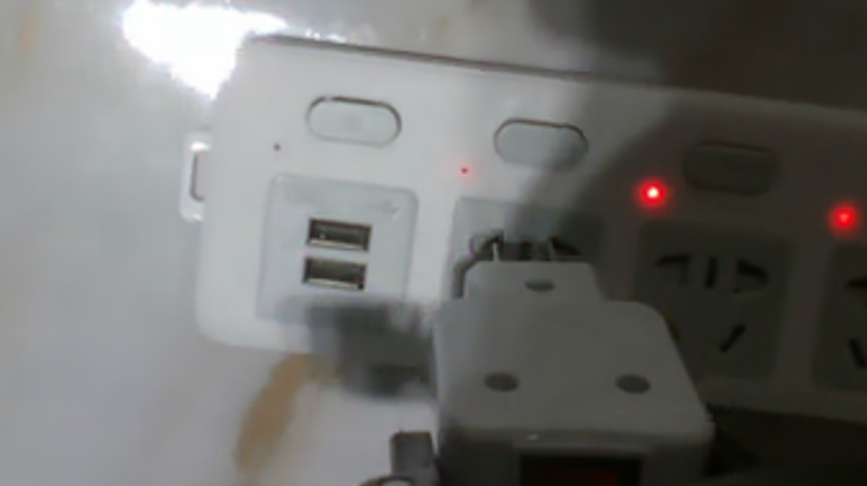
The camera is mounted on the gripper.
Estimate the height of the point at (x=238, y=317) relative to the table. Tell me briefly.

Its height is 0.029 meters.

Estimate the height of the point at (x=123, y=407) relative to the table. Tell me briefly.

It's 0.000 meters up.

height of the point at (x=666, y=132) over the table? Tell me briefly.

It's 0.030 meters up.

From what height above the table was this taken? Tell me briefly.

It's 0.285 meters up.

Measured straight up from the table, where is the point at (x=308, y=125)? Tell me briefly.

It's 0.031 meters up.

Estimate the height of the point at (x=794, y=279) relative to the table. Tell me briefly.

It's 0.031 meters up.

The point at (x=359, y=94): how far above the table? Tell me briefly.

It's 0.030 meters up.

